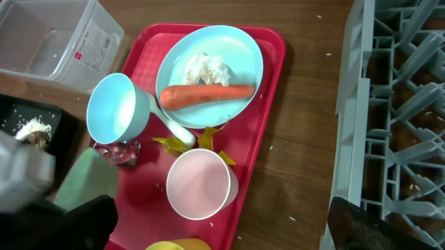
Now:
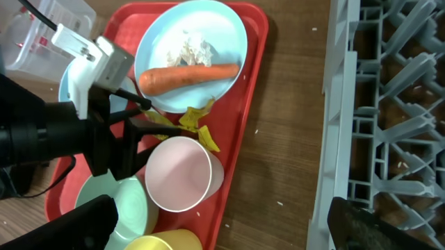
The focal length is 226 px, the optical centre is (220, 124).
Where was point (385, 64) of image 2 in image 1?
[397, 89]
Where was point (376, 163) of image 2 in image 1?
[388, 184]
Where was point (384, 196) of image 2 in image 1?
[395, 217]
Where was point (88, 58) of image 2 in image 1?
moved
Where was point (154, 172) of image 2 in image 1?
[175, 181]
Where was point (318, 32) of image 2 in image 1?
[332, 57]
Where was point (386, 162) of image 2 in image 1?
[398, 184]
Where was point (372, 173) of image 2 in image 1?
[384, 194]
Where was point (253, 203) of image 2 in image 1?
[266, 217]
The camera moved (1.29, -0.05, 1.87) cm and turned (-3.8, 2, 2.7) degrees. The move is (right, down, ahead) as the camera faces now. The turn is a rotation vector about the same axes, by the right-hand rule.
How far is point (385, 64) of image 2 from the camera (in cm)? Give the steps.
In image 1: (397, 89)
Lens distortion: small
Corrected for the turn = (397, 89) rotated by (3.8, -2, -2.7) degrees = (385, 67)
Parallax in y = 67 - 64 = 3 px, too small to triangulate
Estimated depth ≈ 26.8 cm
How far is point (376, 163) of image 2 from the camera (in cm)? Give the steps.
In image 1: (388, 184)
Lens distortion: small
Corrected for the turn = (388, 184) rotated by (3.8, -2, -2.7) degrees = (376, 160)
Parallax in y = 160 - 163 = -3 px, too small to triangulate
Estimated depth ≈ 24.2 cm
